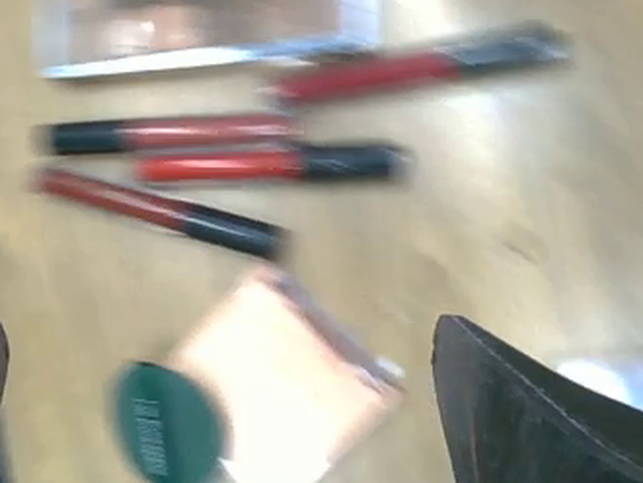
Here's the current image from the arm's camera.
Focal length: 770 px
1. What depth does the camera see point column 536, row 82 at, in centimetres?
28.0
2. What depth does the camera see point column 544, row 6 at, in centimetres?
28.1
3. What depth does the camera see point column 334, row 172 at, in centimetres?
27.9
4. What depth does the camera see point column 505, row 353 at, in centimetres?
12.2
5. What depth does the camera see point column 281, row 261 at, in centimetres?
29.1
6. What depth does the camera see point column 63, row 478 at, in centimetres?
30.1
